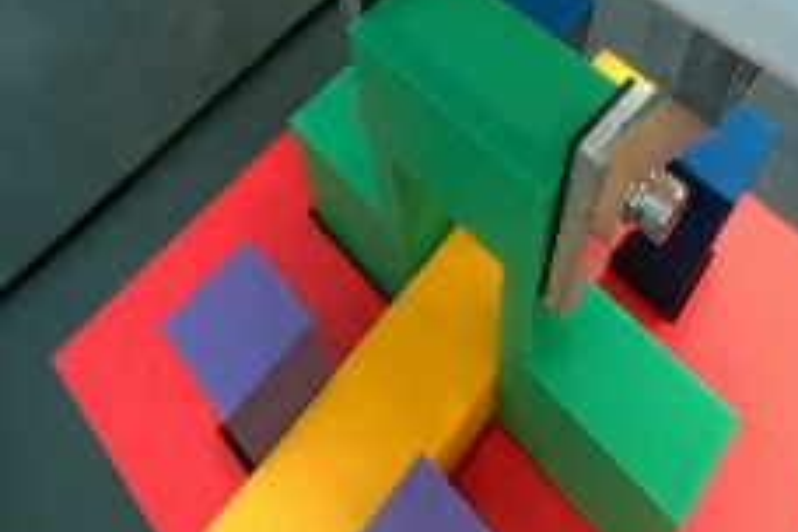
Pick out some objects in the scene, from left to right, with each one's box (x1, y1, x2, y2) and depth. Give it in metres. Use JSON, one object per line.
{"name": "purple block", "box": [161, 242, 329, 466], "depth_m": 0.144}
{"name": "yellow rectangular block", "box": [592, 49, 654, 91], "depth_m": 0.220}
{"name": "blue block", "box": [609, 102, 777, 322], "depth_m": 0.166}

